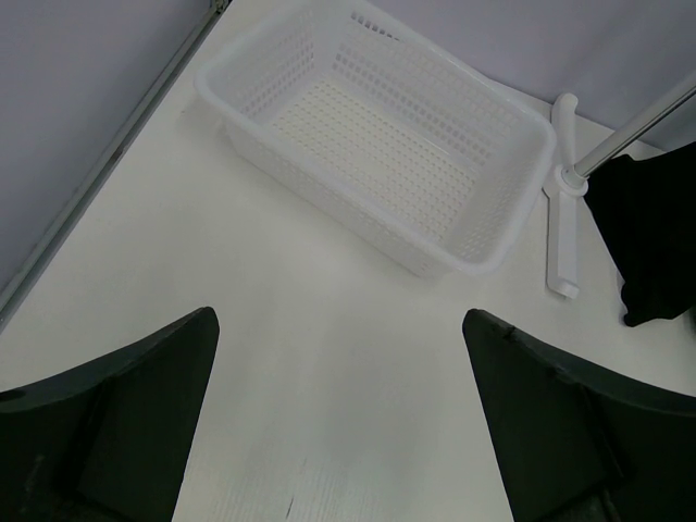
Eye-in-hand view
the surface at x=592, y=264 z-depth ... 56 centimeters.
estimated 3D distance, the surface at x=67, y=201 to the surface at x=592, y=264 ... 64 centimeters.
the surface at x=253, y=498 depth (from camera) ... 35 centimeters.
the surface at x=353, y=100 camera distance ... 58 centimeters.
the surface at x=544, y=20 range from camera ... 59 centimeters.
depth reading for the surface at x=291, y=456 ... 37 centimeters.
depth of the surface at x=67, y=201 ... 44 centimeters.
